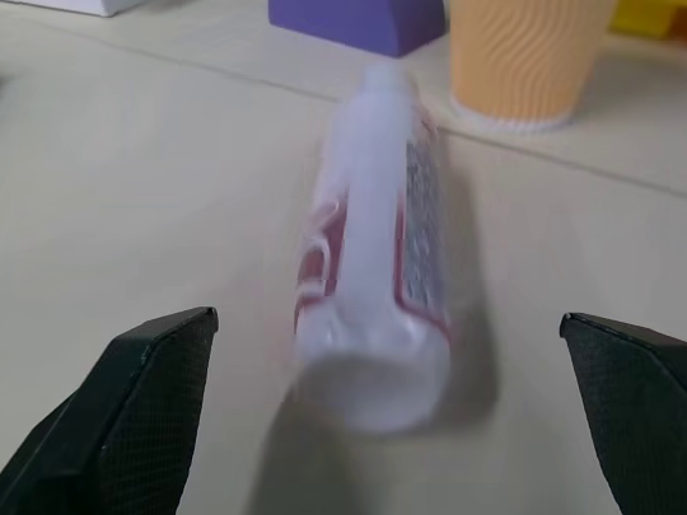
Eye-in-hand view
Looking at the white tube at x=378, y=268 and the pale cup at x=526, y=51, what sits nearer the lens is the white tube.
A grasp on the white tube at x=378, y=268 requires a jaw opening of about 3.5 cm.
